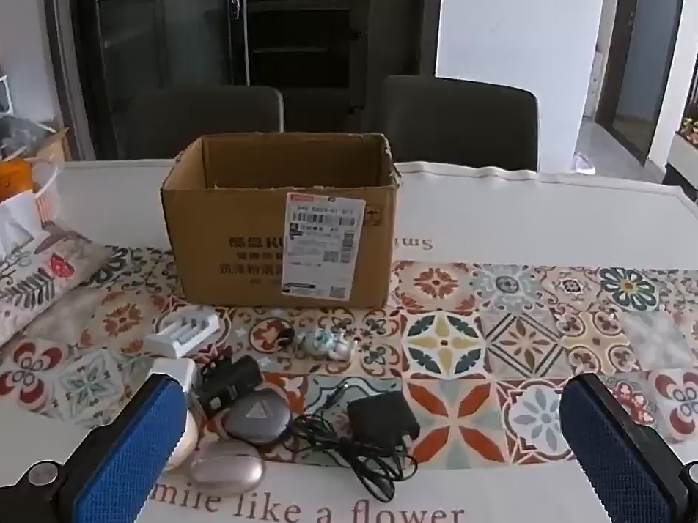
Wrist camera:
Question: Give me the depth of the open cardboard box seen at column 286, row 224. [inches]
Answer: 17.2 inches

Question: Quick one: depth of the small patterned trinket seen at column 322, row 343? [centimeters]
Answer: 43.6 centimeters

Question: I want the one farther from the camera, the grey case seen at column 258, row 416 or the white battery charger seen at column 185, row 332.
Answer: the white battery charger

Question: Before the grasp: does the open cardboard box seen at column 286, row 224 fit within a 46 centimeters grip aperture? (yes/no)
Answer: yes

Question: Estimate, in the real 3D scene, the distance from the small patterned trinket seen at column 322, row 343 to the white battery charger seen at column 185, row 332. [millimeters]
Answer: 150 millimeters

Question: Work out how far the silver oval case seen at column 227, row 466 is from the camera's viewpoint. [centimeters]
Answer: 31.3 centimeters

